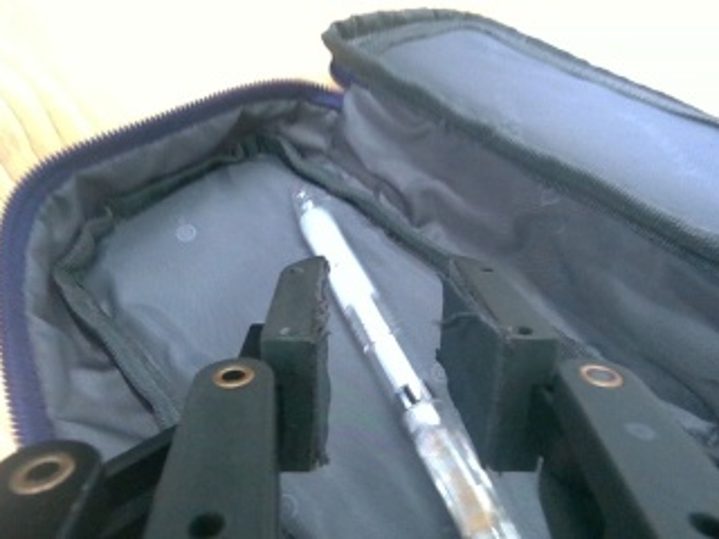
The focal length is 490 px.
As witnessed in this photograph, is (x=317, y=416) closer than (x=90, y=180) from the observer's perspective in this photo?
Yes

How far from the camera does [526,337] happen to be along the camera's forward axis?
0.07 m

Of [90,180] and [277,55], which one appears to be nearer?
[90,180]

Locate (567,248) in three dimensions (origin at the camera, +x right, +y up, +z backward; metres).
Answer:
(0.061, 0.006, -0.146)

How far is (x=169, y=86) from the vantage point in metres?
0.23

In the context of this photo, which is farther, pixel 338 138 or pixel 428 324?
pixel 338 138

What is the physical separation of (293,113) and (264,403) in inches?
5.74

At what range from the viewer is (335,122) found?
0.19m

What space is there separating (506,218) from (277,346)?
106 millimetres

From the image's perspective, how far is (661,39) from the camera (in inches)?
9.54

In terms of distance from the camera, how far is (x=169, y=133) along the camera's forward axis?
15.9 centimetres

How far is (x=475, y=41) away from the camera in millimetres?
211

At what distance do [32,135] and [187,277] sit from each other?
0.13 meters

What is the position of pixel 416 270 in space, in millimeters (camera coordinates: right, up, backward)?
(19, 0, -162)

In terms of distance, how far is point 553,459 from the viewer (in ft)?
0.24

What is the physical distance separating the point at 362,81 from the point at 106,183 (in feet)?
0.31

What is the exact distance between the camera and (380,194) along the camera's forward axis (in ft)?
0.58

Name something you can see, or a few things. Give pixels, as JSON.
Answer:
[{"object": "white-and-clear pen", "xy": [353, 288]}]
